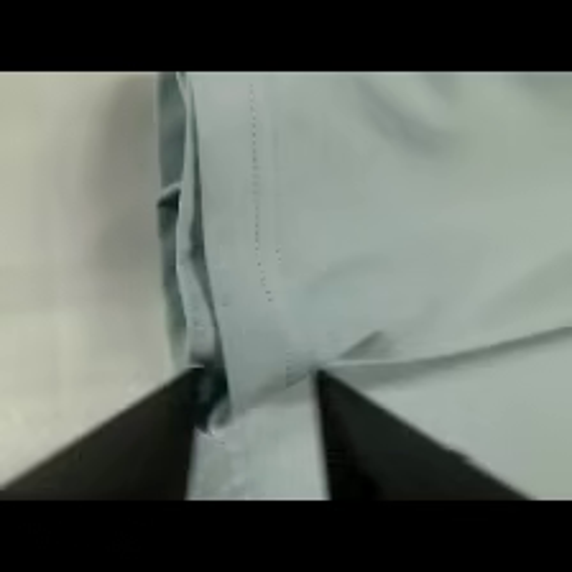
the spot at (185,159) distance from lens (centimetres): 17.6
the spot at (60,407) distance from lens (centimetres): 18.5
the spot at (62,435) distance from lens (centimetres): 18.7
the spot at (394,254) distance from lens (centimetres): 21.0
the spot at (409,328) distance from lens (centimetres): 21.4
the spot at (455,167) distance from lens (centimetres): 21.1
